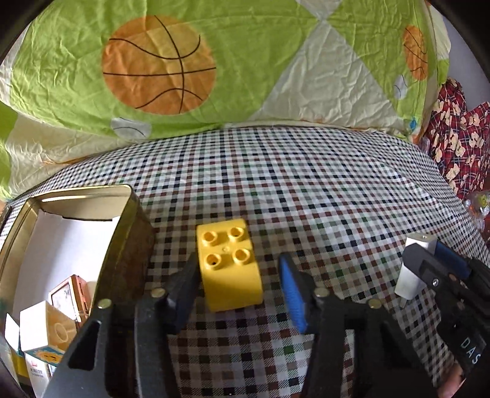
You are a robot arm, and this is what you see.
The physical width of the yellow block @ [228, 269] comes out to 3.1 cm.
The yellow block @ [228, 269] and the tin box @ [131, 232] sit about 7.2 cm from each other.
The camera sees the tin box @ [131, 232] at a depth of 11.3 cm.
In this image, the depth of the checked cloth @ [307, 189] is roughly 19.6 cm.
